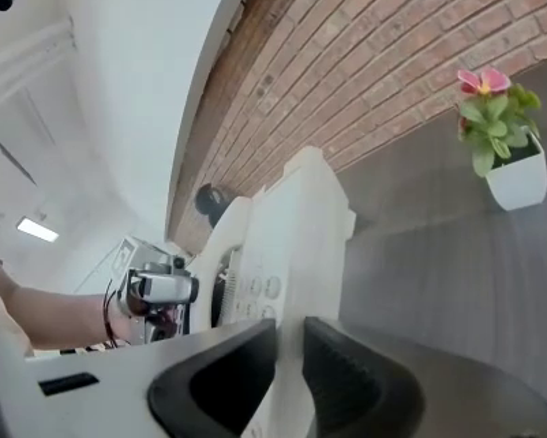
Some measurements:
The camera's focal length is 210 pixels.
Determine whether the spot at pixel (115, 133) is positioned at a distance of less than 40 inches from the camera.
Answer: no
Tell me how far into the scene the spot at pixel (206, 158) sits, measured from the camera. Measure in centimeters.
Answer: Around 130.9 centimeters.
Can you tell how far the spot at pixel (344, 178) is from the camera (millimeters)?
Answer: The depth is 698 millimeters.
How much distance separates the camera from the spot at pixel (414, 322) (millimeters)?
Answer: That's 182 millimeters.
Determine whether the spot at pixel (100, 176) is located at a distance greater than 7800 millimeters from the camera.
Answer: no
